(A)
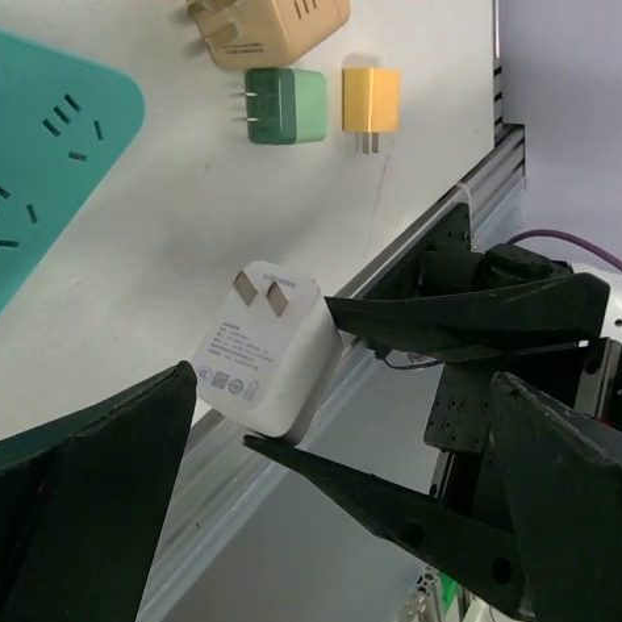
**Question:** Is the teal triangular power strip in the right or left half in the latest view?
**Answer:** left

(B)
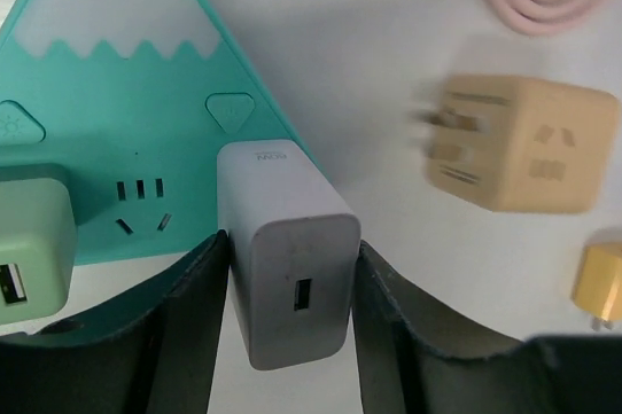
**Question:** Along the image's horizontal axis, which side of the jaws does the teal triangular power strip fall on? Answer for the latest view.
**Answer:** left

